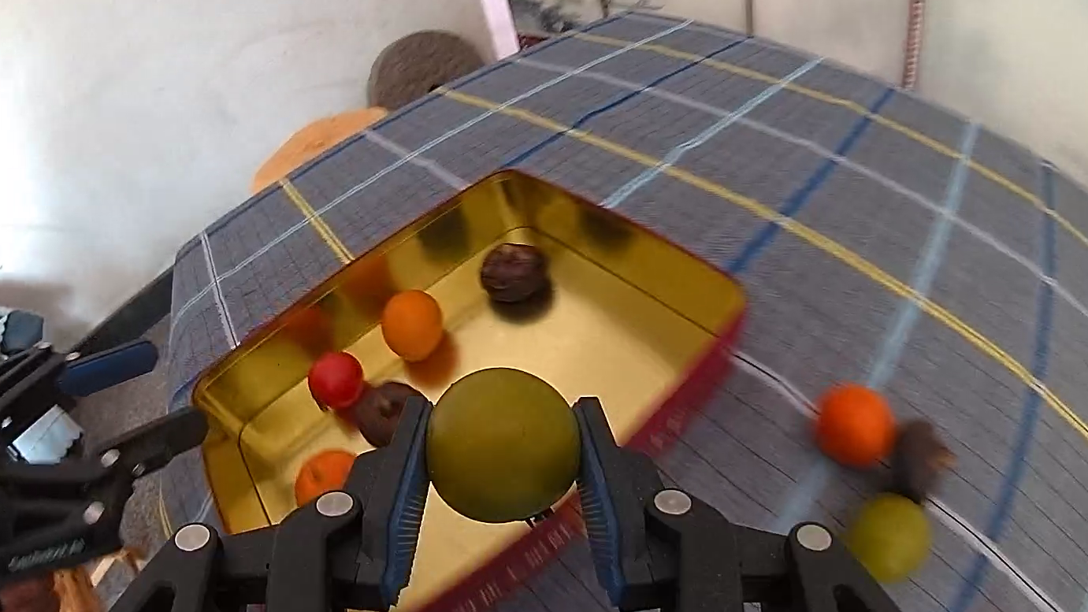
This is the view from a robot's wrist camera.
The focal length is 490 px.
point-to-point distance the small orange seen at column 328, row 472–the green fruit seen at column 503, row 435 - 13.0 cm
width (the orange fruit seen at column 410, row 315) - 3.3 cm
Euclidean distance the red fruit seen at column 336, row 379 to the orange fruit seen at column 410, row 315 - 5.1 cm
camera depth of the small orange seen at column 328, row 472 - 19.1 cm
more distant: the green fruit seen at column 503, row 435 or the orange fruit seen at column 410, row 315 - The orange fruit
